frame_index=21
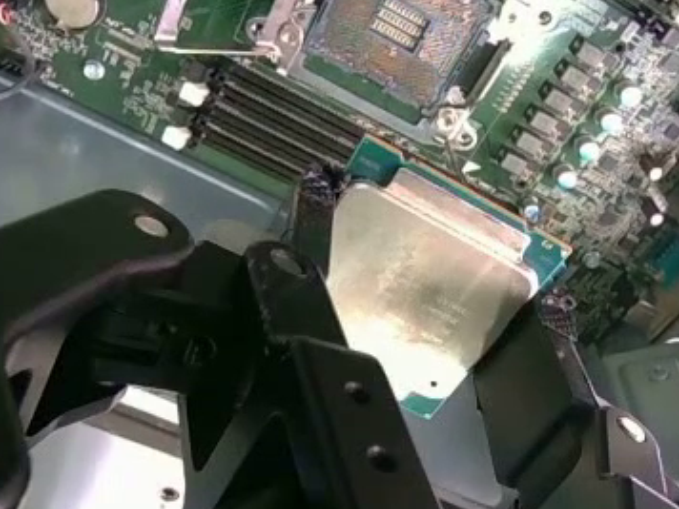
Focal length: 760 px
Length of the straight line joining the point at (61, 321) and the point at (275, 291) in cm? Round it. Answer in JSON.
{"estimate_cm": 3}

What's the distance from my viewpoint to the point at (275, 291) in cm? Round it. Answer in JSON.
{"estimate_cm": 11}

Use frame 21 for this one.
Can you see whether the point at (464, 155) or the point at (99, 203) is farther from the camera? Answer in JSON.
{"estimate": "point at (464, 155)"}

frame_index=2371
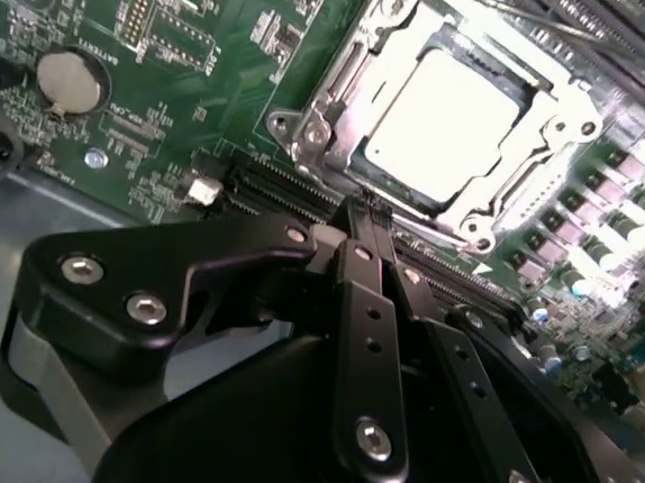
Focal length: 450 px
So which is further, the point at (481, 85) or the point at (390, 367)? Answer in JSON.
{"estimate": "point at (481, 85)"}

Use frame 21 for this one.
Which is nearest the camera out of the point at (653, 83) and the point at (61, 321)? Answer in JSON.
{"estimate": "point at (61, 321)"}

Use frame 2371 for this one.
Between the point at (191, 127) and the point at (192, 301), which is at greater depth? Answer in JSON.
{"estimate": "point at (191, 127)"}

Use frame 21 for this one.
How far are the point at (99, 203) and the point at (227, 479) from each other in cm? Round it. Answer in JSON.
{"estimate_cm": 4}

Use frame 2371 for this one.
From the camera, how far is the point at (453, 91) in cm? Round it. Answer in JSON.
{"estimate_cm": 14}

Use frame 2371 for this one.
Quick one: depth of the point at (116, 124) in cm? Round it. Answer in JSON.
{"estimate_cm": 16}

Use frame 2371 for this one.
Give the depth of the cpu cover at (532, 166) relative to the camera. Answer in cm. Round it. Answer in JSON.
{"estimate_cm": 16}

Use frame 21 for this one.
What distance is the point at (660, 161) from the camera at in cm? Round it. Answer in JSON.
{"estimate_cm": 31}

